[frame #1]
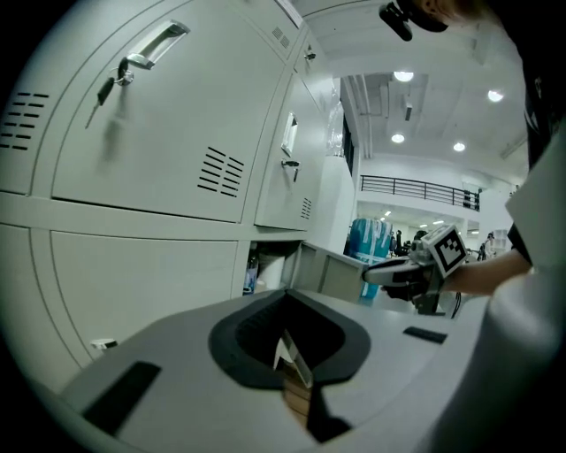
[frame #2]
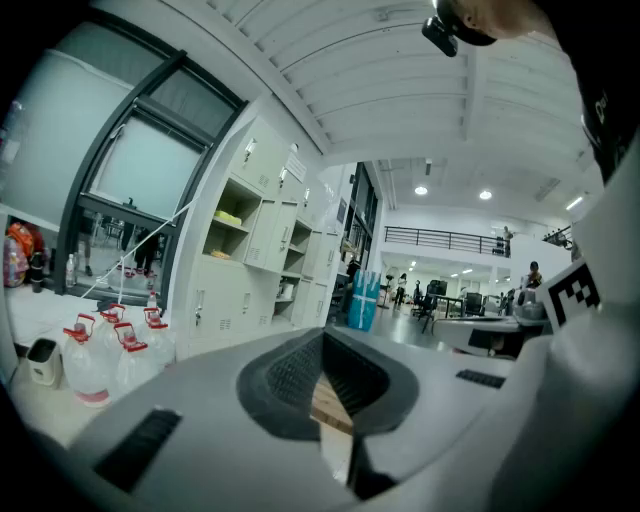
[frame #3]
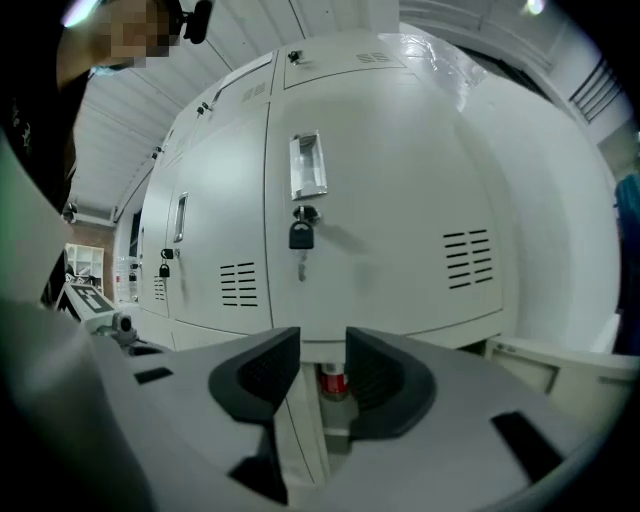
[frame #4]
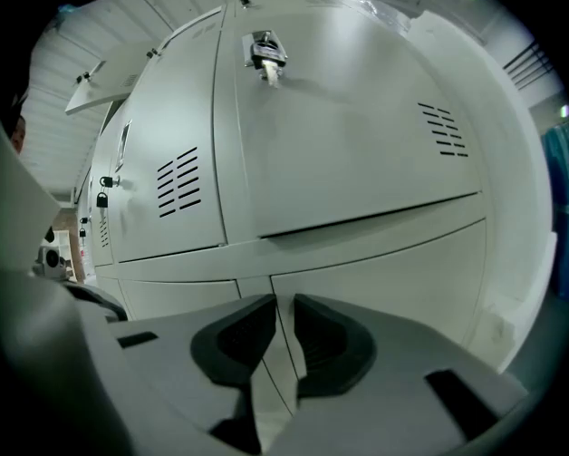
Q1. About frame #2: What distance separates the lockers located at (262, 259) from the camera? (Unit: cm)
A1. It's about 81.9 centimetres away.

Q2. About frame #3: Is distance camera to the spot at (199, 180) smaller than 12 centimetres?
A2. Nope

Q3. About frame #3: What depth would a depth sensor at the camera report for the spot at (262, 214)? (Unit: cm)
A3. I'd estimate 19.2 centimetres.

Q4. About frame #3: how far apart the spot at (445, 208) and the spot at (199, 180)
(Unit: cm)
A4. roughly 41.1 centimetres

